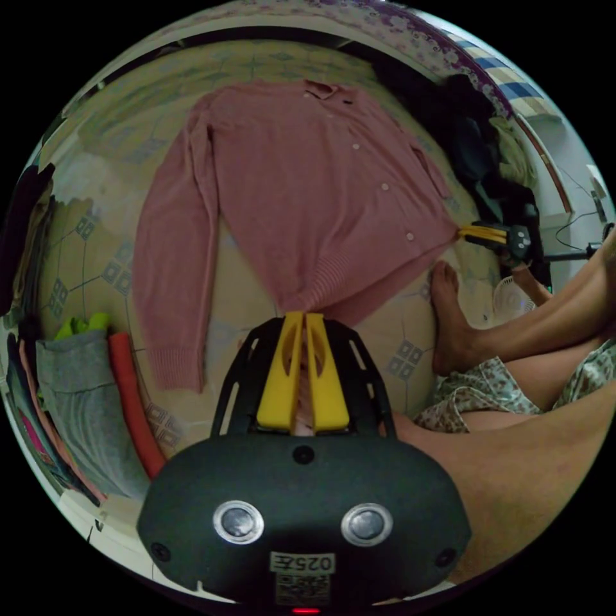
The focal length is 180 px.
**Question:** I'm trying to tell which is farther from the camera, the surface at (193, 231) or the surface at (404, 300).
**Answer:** the surface at (404, 300)

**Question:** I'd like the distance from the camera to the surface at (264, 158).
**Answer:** about 21.5 cm

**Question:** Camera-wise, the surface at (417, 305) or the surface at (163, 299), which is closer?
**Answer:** the surface at (163, 299)

